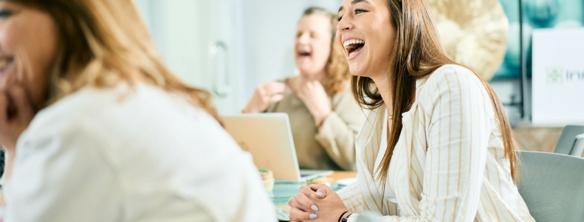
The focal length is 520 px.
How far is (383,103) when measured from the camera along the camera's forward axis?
1592 mm

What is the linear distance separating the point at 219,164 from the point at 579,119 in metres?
3.12

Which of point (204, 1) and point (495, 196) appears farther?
point (204, 1)

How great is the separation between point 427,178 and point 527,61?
2.62m

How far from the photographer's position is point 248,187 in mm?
611

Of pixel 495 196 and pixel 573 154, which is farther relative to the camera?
pixel 573 154

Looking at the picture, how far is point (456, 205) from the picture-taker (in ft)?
3.58

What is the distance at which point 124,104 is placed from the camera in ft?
1.83

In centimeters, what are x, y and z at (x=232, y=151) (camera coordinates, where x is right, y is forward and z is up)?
(-7, 63, -5)

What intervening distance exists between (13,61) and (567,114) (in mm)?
3250

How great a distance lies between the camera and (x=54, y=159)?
504mm

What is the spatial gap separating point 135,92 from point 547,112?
10.5ft

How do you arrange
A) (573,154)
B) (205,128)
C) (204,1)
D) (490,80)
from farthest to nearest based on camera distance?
(204,1) → (490,80) → (573,154) → (205,128)

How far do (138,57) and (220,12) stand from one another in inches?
141

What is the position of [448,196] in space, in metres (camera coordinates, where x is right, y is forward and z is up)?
(0.33, 1.09, -0.18)

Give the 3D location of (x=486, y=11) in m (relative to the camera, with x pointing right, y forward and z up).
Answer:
(1.30, 3.44, 0.66)

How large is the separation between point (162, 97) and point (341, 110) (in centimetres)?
237

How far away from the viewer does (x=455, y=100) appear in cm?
113

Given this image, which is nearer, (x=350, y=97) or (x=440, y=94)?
(x=440, y=94)

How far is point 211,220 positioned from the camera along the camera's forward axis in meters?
0.56

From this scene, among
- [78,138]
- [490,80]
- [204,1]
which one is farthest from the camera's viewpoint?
[204,1]

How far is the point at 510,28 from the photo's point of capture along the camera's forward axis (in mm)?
3438

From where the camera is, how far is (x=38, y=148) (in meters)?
0.51
